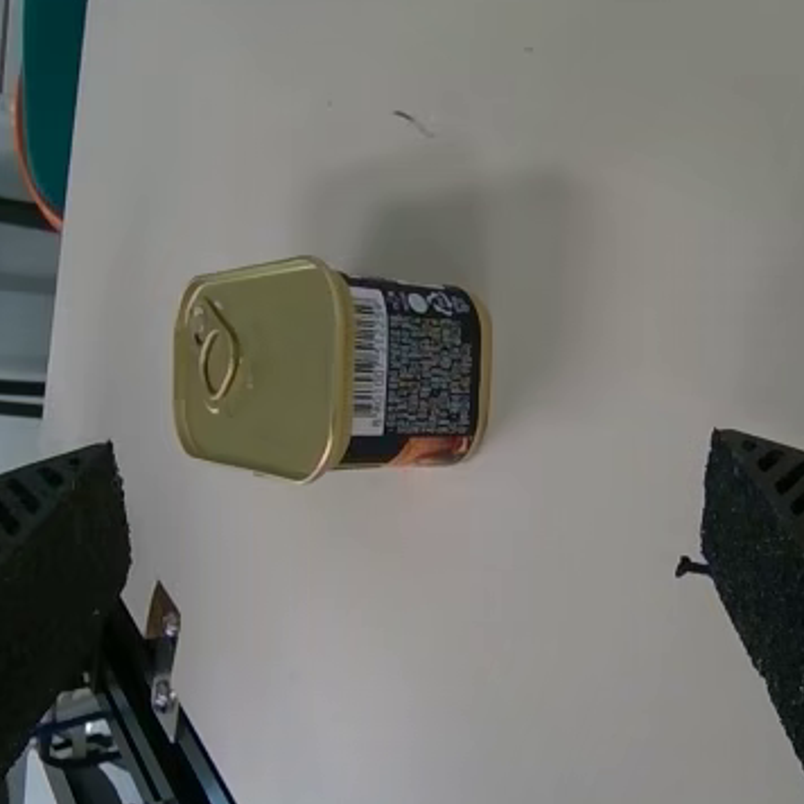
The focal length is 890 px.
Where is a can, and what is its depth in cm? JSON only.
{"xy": [312, 369], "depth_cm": 22.3}
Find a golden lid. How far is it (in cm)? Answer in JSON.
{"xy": [260, 335], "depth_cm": 24.7}
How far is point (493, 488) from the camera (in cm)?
24.4
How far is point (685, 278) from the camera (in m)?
0.19
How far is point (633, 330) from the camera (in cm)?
20.5
